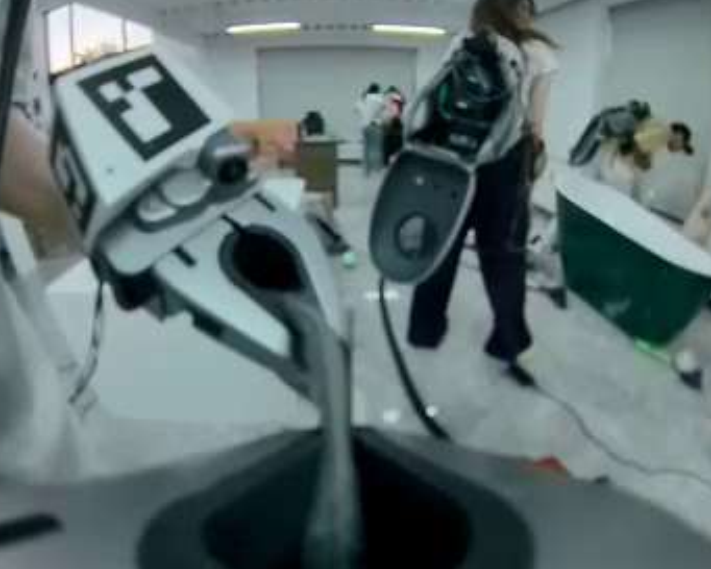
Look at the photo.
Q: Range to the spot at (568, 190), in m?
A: ~1.88 m
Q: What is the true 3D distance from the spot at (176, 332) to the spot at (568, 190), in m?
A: ~2.37 m
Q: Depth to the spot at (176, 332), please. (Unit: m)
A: ~0.85 m
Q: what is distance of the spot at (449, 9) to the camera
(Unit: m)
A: ~4.05 m
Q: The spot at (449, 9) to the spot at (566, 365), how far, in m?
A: ~5.62 m
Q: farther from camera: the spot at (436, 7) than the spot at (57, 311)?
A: Yes
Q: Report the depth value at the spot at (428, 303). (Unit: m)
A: ~1.38 m
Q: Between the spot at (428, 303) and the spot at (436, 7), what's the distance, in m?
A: ~5.42 m
